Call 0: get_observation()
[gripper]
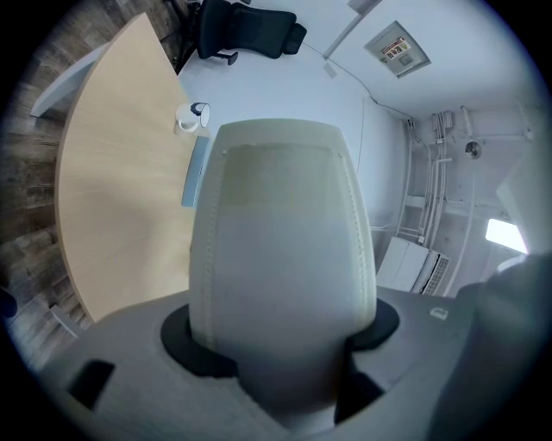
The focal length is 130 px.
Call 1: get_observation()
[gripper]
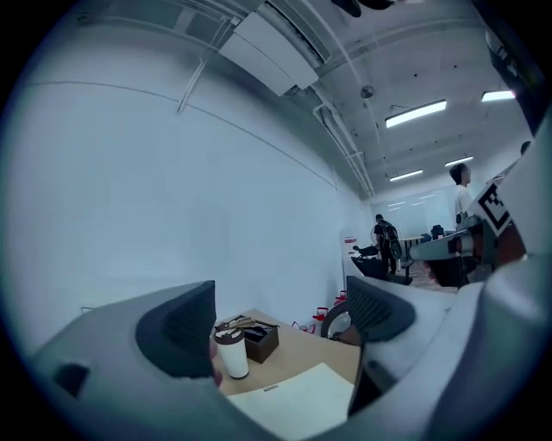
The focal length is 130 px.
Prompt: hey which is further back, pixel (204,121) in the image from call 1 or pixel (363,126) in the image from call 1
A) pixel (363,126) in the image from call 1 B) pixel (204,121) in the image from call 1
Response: A

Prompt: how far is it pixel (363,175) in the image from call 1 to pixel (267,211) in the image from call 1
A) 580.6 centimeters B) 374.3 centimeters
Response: B

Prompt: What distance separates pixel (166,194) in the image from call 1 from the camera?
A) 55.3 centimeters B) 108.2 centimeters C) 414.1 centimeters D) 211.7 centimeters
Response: A

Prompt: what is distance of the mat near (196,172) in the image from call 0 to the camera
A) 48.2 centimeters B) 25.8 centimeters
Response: A

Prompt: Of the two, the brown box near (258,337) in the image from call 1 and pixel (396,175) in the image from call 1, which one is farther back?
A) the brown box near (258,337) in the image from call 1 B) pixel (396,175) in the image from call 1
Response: B

